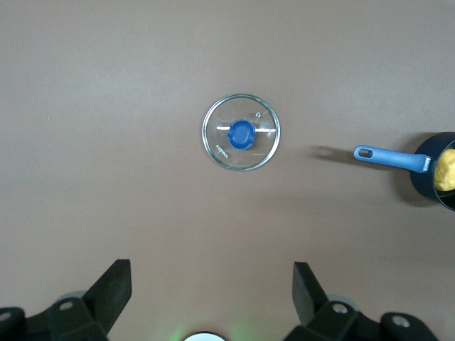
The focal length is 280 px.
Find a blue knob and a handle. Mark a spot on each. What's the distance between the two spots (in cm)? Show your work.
Blue knob: at (242, 131), depth: about 56.2 cm
Handle: at (416, 163), depth: about 54.8 cm
Gap in the image plane: about 35.4 cm
Depth gap = 56.2 - 54.8 = 1.4 cm
Straight-line distance = sqrt(gap in the image plane^2 + depth gap^2) = sqrt(35.4^2 + 1.4^2) = 35.4 cm
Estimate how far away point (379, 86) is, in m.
0.602
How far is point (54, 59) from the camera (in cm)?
59.5
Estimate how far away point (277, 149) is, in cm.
62.9
